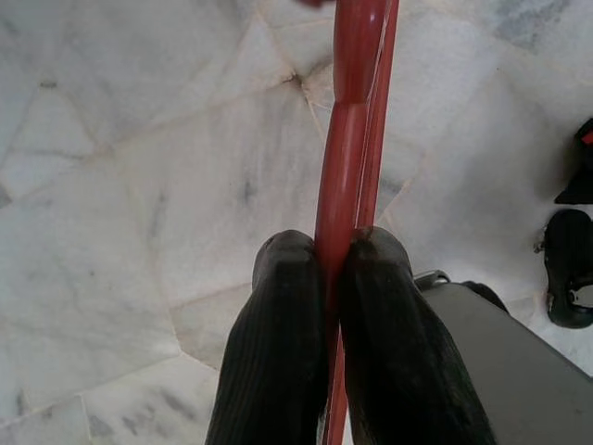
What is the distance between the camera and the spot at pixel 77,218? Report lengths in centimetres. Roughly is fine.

~70cm

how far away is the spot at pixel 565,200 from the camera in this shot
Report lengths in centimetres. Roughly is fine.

~62cm

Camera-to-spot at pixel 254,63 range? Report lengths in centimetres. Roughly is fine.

~66cm

